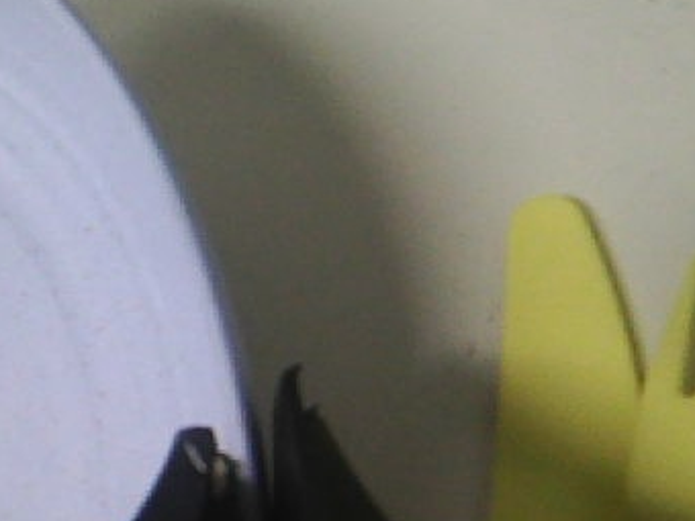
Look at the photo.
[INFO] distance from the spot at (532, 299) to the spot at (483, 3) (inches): 2.2
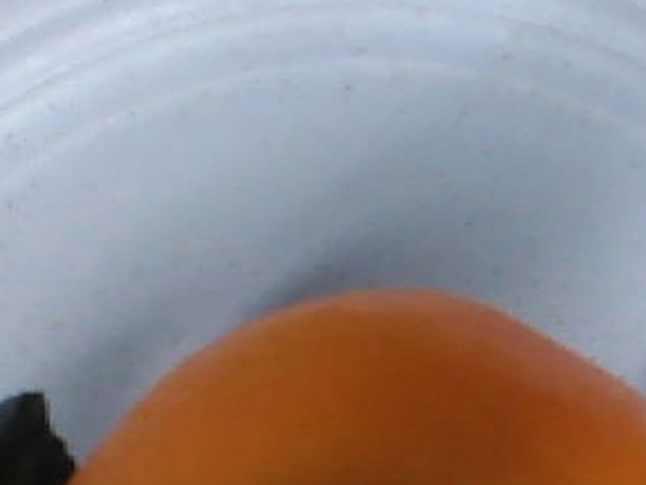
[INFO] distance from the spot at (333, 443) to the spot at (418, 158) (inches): 3.2
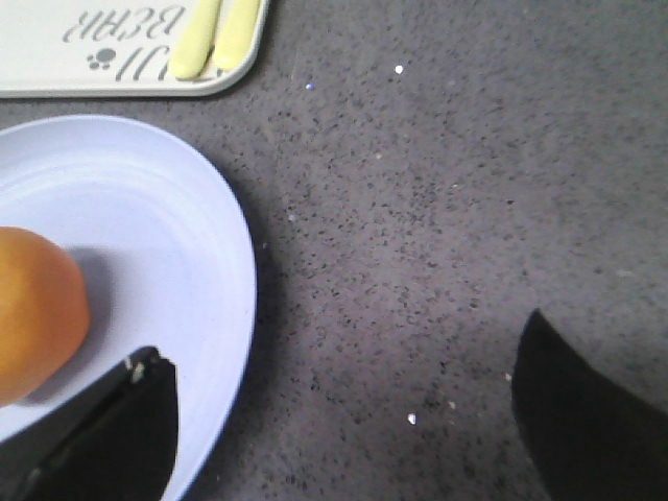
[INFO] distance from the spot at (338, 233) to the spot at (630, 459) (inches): 7.3
